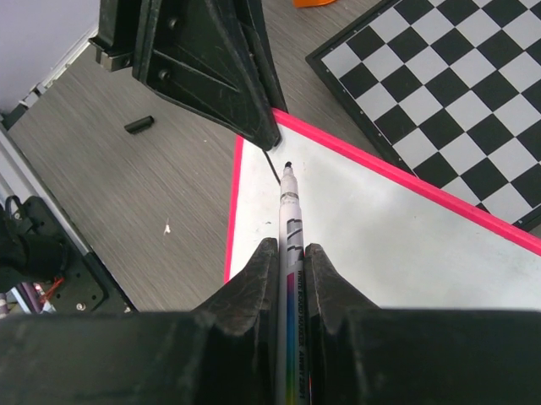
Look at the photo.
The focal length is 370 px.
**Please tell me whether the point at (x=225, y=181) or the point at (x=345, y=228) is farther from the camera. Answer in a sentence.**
When the point at (x=225, y=181) and the point at (x=345, y=228) are compared by camera distance, the farther is the point at (x=225, y=181).

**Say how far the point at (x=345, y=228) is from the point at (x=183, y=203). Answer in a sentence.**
As the crow flies, the point at (x=345, y=228) to the point at (x=183, y=203) is 31.7 centimeters.

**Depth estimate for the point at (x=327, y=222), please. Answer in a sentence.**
Looking through the camera, the point at (x=327, y=222) is about 22.8 centimeters away.

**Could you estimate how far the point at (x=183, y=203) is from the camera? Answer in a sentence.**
In camera coordinates, the point at (x=183, y=203) has a depth of 49.5 centimeters.

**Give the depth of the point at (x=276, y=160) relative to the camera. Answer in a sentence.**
Along the camera's viewing axis, the point at (x=276, y=160) is 22.5 centimeters out.

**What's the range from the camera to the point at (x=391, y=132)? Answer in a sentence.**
The estimated depth of the point at (x=391, y=132) from the camera is 41.0 centimeters.

